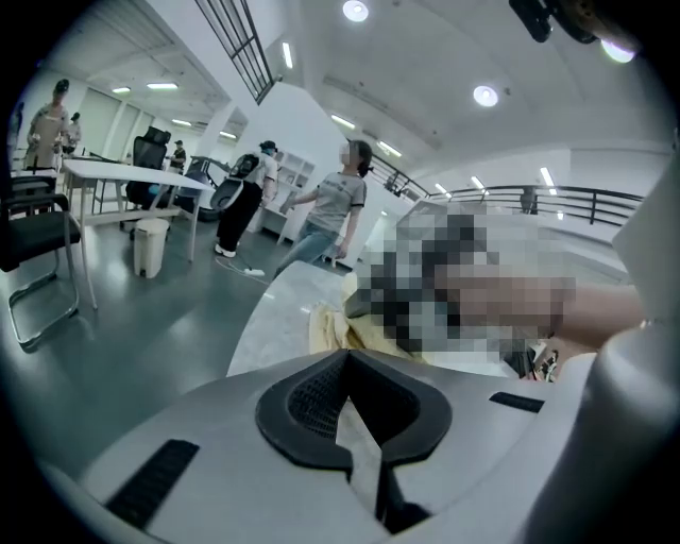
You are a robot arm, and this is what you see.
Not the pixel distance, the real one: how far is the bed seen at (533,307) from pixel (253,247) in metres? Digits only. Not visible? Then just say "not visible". not visible
